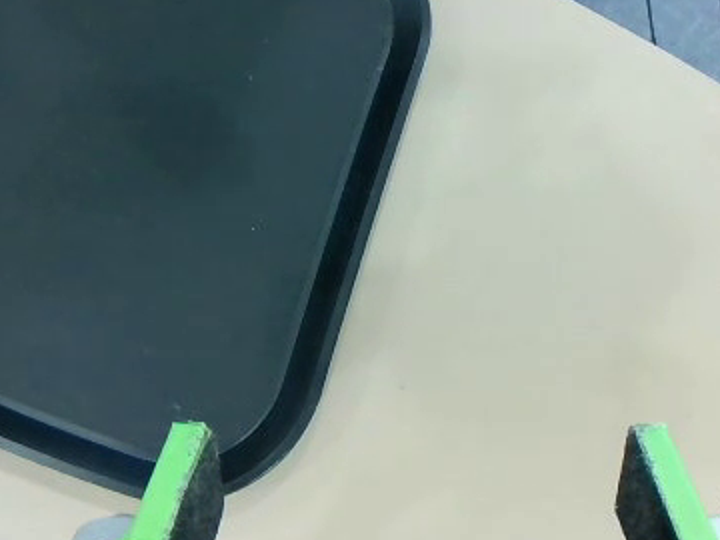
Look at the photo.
Find the depth of the surface at (499, 89).
Around 328 millimeters.
the depth at the surface at (207, 397)?
Around 281 millimeters.
How much distance separates the camera from the surface at (73, 281)?
Around 274 millimeters.
Give the depth of the surface at (675, 311) relative to the camera.
Around 338 millimeters.
Let me know the depth of the surface at (1, 239).
Around 268 millimeters.
Looking at this photo, what's the depth of the surface at (133, 399)?
Around 274 millimeters.
